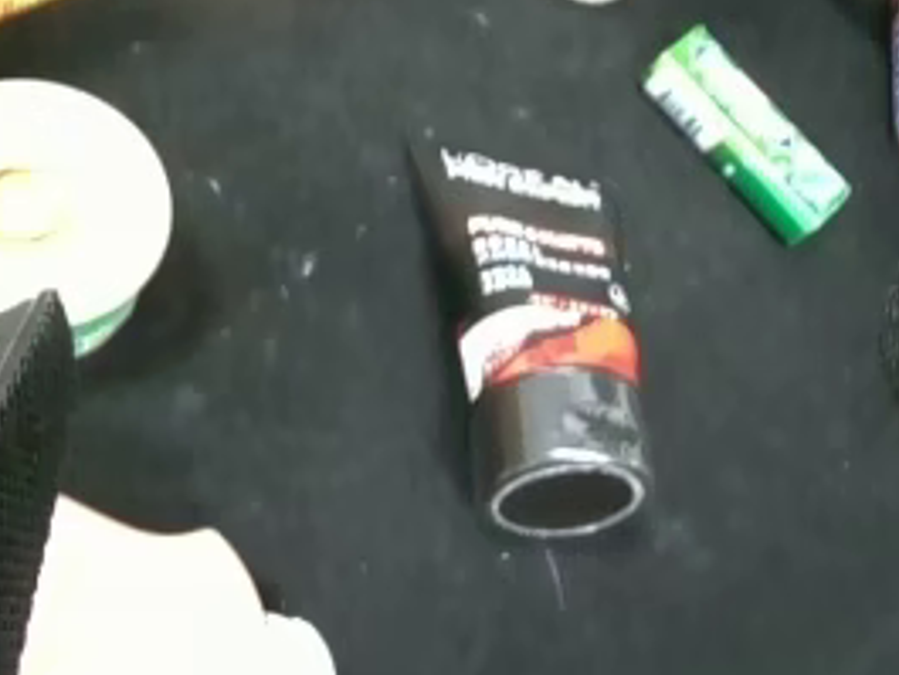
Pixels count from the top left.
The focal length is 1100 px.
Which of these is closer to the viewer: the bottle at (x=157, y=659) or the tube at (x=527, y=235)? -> the bottle
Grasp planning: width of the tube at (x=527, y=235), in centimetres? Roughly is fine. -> 5 centimetres
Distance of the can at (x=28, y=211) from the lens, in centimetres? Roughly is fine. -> 26 centimetres
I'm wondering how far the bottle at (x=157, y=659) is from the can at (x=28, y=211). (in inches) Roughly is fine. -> 4 inches
